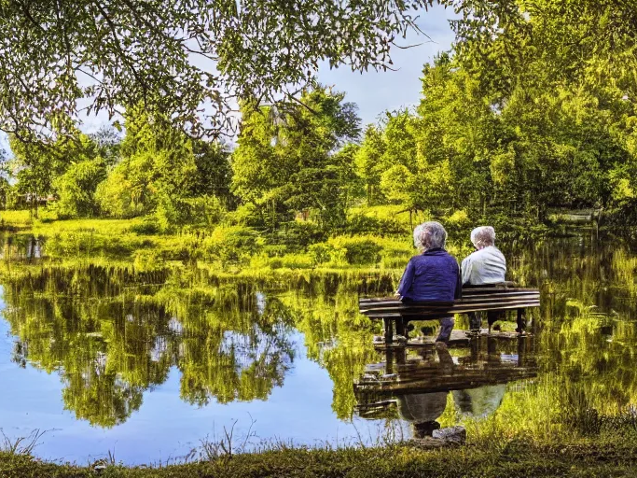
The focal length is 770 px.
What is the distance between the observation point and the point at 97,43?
18.3 feet

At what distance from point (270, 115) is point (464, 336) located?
3156 mm

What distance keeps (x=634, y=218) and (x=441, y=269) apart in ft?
62.5

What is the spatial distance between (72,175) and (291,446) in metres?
16.0

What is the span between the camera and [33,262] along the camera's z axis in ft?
55.9

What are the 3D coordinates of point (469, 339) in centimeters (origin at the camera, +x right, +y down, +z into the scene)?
(146, 97, 757)

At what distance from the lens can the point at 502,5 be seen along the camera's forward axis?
5.58 m

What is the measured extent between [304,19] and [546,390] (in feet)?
12.1

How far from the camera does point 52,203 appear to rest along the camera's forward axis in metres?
20.0

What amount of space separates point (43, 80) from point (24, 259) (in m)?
12.4

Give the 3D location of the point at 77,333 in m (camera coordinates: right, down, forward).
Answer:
(-3.26, 1.28, 10.18)

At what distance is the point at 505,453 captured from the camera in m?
4.42

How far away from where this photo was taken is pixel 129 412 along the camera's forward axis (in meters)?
7.01

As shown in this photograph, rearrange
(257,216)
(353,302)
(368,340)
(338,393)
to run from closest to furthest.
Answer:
(338,393) → (368,340) → (353,302) → (257,216)

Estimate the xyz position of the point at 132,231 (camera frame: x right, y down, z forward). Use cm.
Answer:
(-475, -18, 1933)

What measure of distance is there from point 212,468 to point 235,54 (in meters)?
3.26

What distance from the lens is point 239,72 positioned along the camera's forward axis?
19.8 feet

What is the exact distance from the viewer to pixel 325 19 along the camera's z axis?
5.58m

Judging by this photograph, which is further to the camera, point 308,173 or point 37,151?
point 308,173

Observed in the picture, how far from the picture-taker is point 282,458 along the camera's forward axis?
4.42 metres

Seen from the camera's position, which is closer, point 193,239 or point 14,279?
point 14,279

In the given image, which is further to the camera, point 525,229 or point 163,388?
point 525,229

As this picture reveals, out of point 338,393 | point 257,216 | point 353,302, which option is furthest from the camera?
point 257,216
